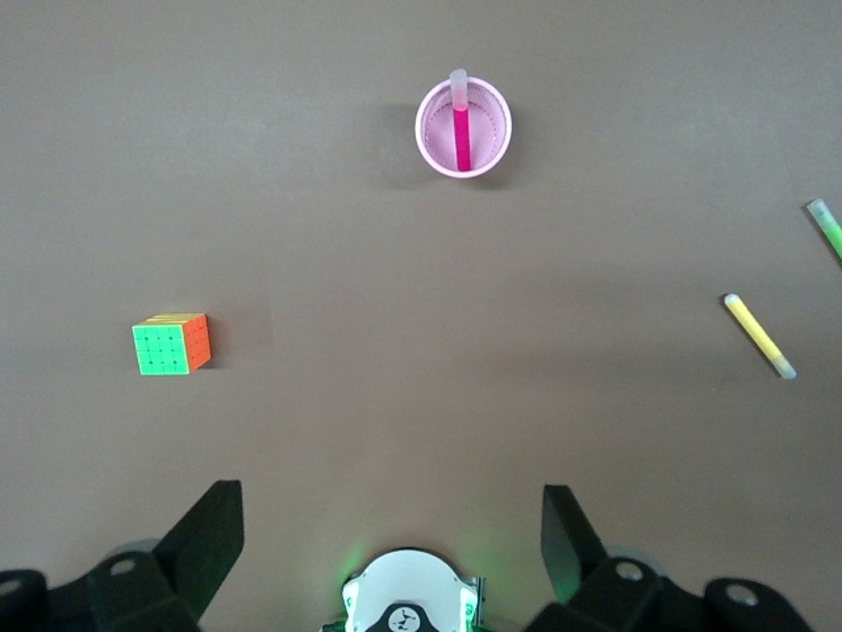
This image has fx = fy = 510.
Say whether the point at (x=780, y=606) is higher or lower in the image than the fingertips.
lower
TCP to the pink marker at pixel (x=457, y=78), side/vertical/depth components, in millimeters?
38 right, 252 up, 310 forward
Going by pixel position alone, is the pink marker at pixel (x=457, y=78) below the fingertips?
no
